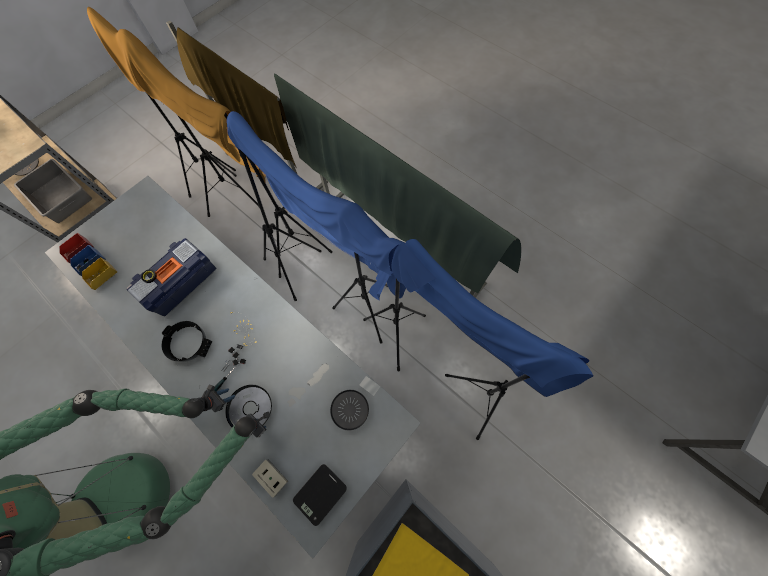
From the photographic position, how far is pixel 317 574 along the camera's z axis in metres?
2.284

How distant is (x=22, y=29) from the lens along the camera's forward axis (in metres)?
3.194

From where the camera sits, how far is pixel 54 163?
2627mm

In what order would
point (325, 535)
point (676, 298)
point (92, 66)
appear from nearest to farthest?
point (325, 535)
point (676, 298)
point (92, 66)

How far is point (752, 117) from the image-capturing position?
355.4 cm

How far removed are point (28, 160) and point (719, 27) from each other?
250.55 inches

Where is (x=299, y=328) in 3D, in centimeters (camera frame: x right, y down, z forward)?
(-47.8, 22.9, 209.4)

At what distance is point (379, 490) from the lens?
8.026ft

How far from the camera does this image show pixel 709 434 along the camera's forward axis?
2.528m

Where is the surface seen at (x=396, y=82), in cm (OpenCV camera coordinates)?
(13.0, -212.9, 383.2)

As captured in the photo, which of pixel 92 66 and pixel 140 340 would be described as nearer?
pixel 140 340

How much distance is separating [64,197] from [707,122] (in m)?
5.521

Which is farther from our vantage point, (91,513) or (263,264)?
(263,264)

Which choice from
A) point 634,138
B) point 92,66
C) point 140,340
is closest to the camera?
point 140,340

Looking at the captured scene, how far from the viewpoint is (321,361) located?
2021 millimetres

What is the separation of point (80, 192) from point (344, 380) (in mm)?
2246

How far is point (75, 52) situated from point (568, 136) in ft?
15.730

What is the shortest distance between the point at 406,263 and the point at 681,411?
2452 mm

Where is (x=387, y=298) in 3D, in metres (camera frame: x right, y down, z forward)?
(0.028, 0.084, 2.948)

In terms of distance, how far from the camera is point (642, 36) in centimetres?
400.6

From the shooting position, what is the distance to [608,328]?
2818 mm

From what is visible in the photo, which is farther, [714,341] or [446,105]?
[446,105]

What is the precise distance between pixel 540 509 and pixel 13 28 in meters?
5.583
